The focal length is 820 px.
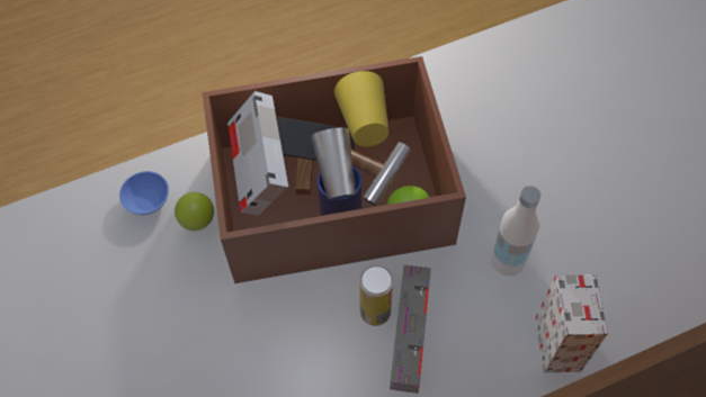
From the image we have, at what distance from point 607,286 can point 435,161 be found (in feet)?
1.196

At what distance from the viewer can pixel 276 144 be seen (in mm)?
1359

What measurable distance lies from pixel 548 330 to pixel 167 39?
1.741 m

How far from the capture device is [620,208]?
4.972ft

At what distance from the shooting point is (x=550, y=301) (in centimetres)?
130.0

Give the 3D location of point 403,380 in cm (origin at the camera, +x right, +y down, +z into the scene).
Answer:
(8.0, 28.9, 131.6)

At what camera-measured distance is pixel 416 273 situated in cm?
140.9

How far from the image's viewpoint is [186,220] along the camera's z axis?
4.754 ft

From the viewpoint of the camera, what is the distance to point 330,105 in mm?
1536

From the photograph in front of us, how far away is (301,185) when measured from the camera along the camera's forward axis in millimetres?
1518

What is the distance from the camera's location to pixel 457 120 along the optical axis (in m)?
1.617

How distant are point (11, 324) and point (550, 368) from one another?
913mm

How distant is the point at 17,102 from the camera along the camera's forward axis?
2496 millimetres

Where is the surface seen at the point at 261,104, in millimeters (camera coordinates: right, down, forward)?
(-155, -161, 1389)

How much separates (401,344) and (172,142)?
129.7cm

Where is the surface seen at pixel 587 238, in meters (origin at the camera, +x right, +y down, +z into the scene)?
(0.416, 0.072, 1.485)

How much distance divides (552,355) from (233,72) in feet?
5.110
